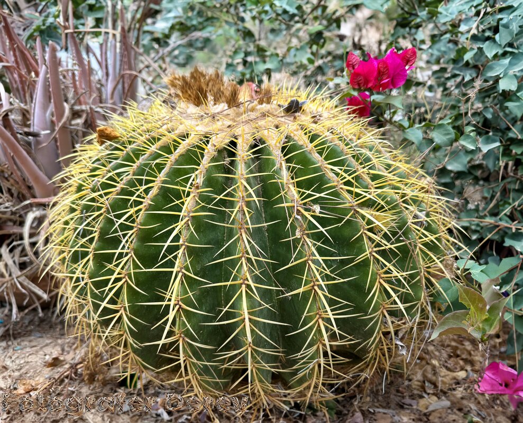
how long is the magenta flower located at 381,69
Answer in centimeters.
8.5 cm or so.

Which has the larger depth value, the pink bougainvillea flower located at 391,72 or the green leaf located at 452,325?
That would be the pink bougainvillea flower.

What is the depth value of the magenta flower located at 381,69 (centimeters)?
Roughly 87.6 cm.

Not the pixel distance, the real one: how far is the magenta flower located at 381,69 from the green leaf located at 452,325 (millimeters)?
About 335 mm apart.

